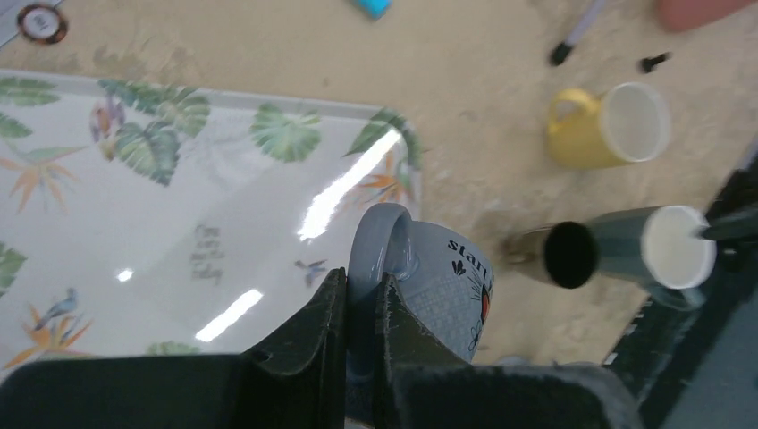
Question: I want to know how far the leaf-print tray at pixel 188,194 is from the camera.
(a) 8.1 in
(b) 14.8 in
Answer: (b) 14.8 in

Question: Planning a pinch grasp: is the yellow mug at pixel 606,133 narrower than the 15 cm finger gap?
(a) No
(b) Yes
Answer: (b) Yes

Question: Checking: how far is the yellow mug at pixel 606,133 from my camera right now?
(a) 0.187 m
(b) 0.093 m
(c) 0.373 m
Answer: (c) 0.373 m

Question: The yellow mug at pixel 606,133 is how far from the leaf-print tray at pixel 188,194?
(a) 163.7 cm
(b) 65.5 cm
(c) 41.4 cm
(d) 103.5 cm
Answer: (c) 41.4 cm

